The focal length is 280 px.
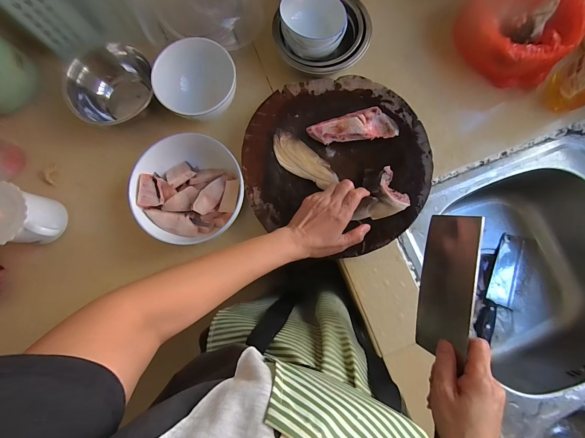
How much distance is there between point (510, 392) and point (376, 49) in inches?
25.19

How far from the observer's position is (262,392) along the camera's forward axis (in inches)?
7.46

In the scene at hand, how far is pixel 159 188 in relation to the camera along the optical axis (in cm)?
44.9

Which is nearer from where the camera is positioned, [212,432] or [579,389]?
[212,432]

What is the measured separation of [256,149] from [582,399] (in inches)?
25.76

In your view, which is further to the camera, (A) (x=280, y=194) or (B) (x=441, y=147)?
(B) (x=441, y=147)

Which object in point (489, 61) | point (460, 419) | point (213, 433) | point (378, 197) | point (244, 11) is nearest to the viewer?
point (213, 433)

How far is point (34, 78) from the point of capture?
20.84 inches

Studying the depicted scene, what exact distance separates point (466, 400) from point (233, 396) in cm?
23.6

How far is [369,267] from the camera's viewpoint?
479 mm

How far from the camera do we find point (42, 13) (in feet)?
1.54

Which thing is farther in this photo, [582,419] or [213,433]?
[582,419]

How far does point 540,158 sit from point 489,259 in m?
0.23

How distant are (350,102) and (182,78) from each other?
28.8 centimetres

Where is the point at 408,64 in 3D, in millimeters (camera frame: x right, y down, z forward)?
(219, -292, 534)

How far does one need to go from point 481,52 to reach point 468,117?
0.11m

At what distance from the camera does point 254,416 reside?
175mm

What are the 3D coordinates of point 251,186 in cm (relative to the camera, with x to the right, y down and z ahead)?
(-6.7, -5.2, 46.0)

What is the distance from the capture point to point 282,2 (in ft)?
1.50

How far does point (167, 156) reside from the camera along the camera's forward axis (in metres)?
0.47

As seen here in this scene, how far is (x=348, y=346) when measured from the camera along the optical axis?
13.33 inches

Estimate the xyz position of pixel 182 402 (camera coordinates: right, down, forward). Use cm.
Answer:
(-7.5, 12.5, 19.2)

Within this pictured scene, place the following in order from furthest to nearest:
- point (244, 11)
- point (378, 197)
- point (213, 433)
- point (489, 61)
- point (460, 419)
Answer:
point (244, 11) > point (489, 61) > point (378, 197) > point (460, 419) > point (213, 433)
